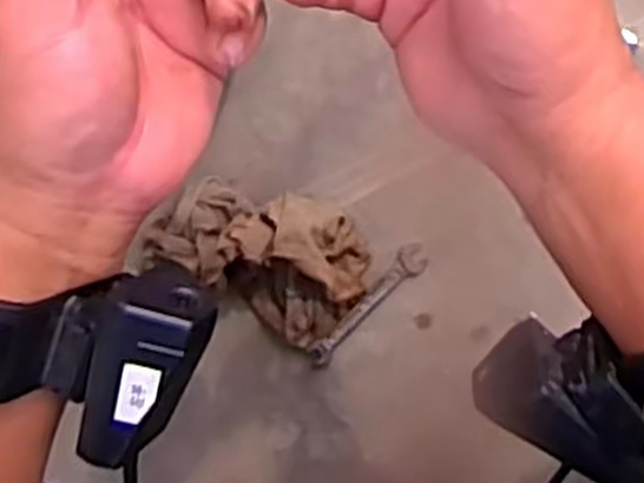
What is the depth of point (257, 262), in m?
0.65
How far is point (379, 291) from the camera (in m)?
0.71
